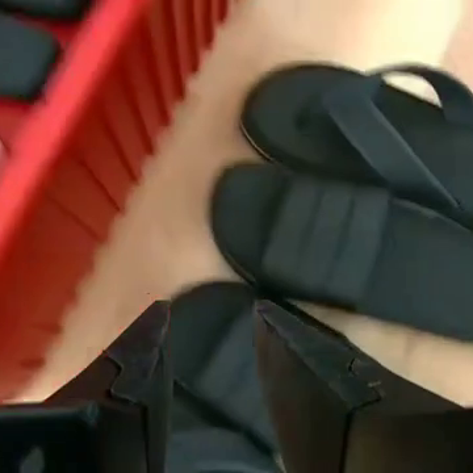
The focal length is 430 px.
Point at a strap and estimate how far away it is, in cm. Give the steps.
Location: (326, 235)
Opposite edges: (309, 296), (340, 183)
Size in pixels = √((340 - 309)² + (296 - 183)²) = 117 px
True size ≈ 8.9 cm
Distance from the camera = focal length × true size / size in pixels = 430 × 8.9 / 117 = 32.7 cm
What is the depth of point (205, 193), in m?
0.393
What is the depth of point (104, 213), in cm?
35.3
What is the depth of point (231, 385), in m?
0.298
